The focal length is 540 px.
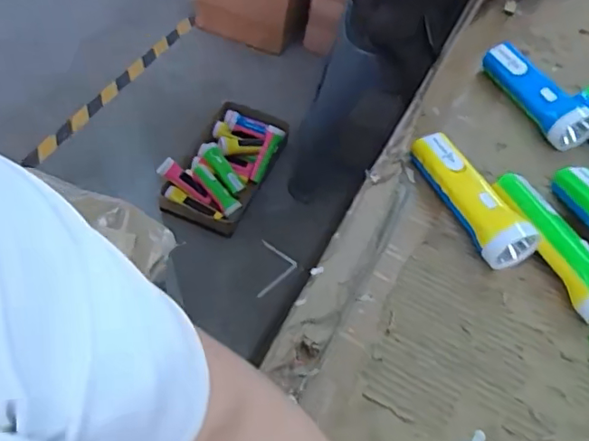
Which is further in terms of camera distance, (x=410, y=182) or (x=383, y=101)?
(x=383, y=101)

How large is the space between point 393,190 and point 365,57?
0.716m

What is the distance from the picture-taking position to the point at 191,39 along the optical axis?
1782 millimetres

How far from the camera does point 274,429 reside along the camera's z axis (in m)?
0.308

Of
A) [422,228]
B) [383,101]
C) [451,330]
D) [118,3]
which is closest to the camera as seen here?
[451,330]

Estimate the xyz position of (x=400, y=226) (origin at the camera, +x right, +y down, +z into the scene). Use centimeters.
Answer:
(10.8, 0.6, 57.2)

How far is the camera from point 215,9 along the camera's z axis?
5.957ft

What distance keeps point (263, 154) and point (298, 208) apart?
0.181m

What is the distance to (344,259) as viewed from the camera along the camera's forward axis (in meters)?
0.527

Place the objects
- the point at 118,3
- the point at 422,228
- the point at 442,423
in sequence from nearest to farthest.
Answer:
1. the point at 442,423
2. the point at 422,228
3. the point at 118,3

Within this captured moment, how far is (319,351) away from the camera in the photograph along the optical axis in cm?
47.7

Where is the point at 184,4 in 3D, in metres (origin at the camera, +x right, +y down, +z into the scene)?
(-0.382, -0.747, 1.834)

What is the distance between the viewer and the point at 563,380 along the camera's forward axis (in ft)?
1.635

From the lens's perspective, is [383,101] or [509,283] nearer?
[509,283]

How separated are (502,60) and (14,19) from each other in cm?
182.9

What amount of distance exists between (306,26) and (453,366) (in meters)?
1.498

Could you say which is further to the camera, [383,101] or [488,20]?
[383,101]

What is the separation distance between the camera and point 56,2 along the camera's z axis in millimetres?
1905

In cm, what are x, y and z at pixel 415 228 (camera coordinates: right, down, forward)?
(12.4, 0.8, 57.8)

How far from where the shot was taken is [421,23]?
109.4 cm

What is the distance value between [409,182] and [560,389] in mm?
240

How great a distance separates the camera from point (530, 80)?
68.8cm

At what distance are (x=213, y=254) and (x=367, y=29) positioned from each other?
64.1cm
